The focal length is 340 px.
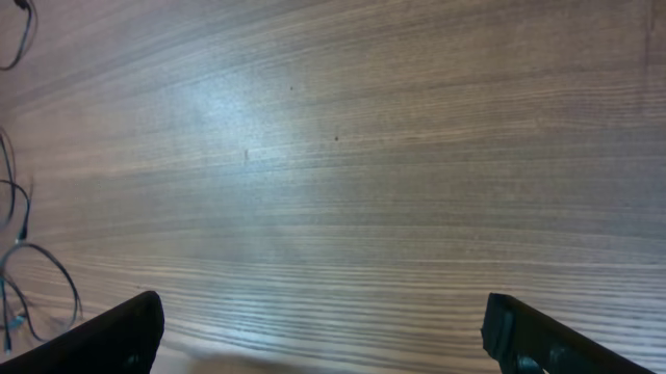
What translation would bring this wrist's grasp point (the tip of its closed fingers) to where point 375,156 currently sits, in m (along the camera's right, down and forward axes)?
(0.047, -0.066, 0.255)

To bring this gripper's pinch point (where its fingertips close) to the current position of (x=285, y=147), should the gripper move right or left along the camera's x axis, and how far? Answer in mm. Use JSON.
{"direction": "left", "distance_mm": 49}

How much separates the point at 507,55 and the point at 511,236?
166mm

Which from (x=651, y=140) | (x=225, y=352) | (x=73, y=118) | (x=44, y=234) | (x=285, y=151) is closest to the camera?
(x=651, y=140)

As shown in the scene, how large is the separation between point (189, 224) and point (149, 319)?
14.81 inches

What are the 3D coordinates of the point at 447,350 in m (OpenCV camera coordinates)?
(0.124, 0.172, 0.351)

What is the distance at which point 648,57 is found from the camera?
26.9cm

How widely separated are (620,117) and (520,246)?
0.445ft

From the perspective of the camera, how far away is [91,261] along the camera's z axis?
0.51 metres

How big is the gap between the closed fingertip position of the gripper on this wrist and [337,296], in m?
0.30

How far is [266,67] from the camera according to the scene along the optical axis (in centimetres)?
37.6

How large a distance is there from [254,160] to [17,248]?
489mm

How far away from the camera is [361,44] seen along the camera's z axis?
34.0 cm

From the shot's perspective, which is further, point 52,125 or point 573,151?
point 52,125

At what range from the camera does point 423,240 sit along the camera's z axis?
0.34 m

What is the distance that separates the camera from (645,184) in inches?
10.99

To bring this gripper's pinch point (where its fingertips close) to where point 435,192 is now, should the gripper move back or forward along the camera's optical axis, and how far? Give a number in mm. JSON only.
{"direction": "forward", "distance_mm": 240}

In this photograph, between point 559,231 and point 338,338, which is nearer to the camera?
point 559,231

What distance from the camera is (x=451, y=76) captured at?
12.48 inches

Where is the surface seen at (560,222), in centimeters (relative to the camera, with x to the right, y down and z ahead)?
(20.9, 3.3, 30.3)

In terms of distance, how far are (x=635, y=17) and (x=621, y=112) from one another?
2.95 inches

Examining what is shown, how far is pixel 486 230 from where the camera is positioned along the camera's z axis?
32.4cm

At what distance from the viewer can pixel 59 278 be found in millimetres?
537

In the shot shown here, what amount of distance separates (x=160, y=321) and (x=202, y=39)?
1.263 feet

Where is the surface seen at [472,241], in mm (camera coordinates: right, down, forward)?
(140, 54, 329)

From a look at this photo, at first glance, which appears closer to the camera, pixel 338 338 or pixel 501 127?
pixel 501 127

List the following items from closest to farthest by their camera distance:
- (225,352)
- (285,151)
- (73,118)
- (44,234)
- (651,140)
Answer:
(651,140) → (285,151) → (225,352) → (73,118) → (44,234)
